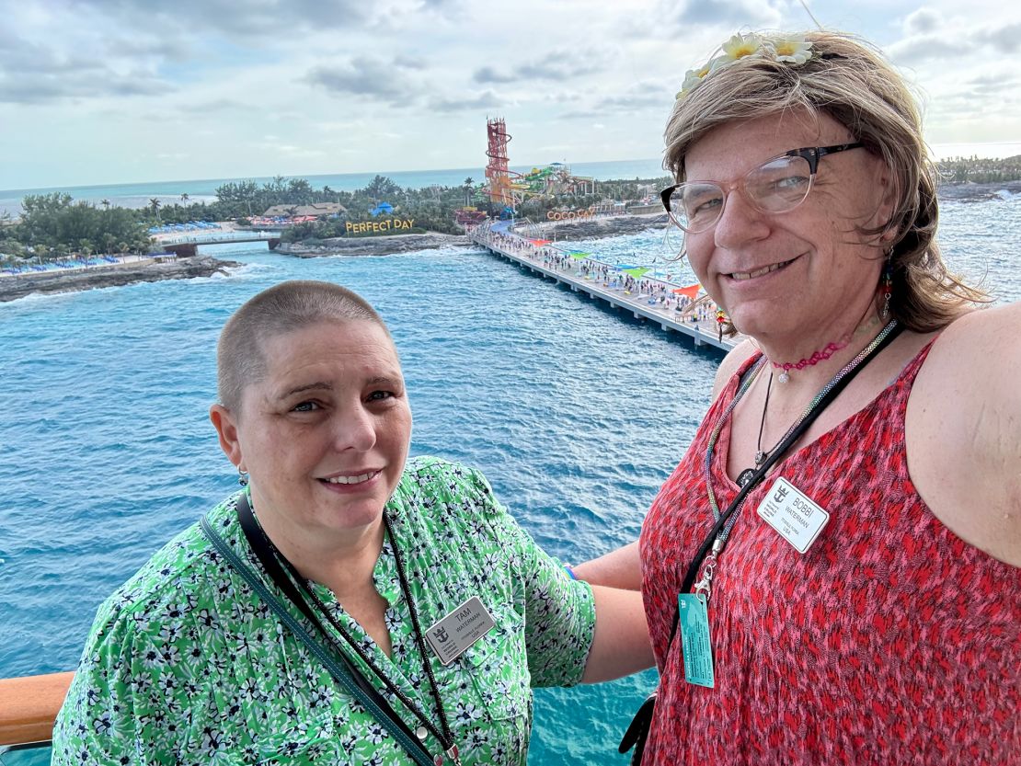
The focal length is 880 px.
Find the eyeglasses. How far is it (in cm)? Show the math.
Pixel: (755, 188)
Edges: (668, 212), (862, 145)
Apparent size = sqrt((862 - 668)^2 + (212 - 145)^2) = 205 px
Physical size ≈ 15.5 cm
Depth = focal length * physical size / apparent size = 880 * 15.5 / 205 = 66.5 cm
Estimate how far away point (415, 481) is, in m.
0.809
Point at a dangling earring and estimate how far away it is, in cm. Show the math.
Pixel: (888, 285)
Edges: (884, 321), (891, 247)
Apparent size = sqrt((891 - 884)^2 + (321 - 247)^2) = 74 px
Physical size ≈ 5.6 cm
Depth = focal length * physical size / apparent size = 880 * 5.6 / 74 = 66.6 cm
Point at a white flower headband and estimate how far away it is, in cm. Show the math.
Pixel: (748, 49)
Edges: (685, 74), (807, 40)
Apparent size = sqrt((807 - 685)^2 + (74 - 40)^2) = 127 px
Physical size ≈ 9.5 cm
Depth = focal length * physical size / apparent size = 880 * 9.5 / 127 = 65.8 cm
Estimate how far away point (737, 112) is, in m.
0.653
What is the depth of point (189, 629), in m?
0.631
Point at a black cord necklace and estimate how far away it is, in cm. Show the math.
Pixel: (759, 442)
Edges: (742, 486), (772, 371)
Apparent size = sqrt((772 - 742)^2 + (486 - 371)^2) = 119 px
Physical size ≈ 9.7 cm
Depth = focal length * physical size / apparent size = 880 * 9.7 / 119 = 71.7 cm
